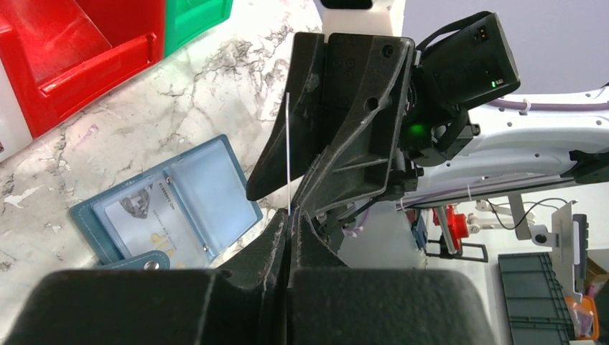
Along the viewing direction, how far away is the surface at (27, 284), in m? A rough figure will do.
0.18
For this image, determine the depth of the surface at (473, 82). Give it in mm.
239
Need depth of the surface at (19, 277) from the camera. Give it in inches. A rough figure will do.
7
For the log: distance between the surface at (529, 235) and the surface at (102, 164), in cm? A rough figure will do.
93
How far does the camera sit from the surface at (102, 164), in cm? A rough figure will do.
23
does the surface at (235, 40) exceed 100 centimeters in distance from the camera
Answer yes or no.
No.
